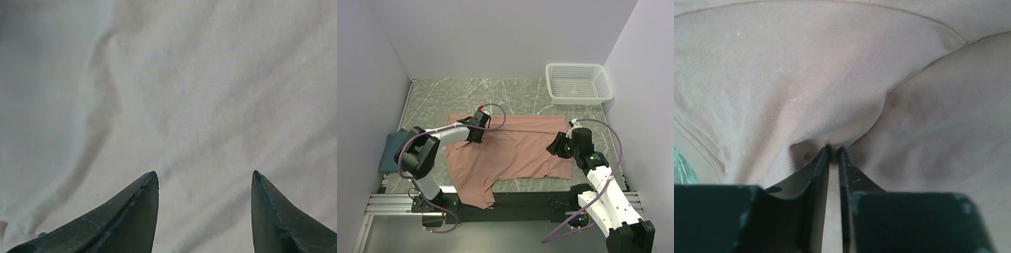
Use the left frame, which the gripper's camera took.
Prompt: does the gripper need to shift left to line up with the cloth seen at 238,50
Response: No

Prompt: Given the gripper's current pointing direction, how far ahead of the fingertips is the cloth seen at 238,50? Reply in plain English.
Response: That'd be 11.5 cm.

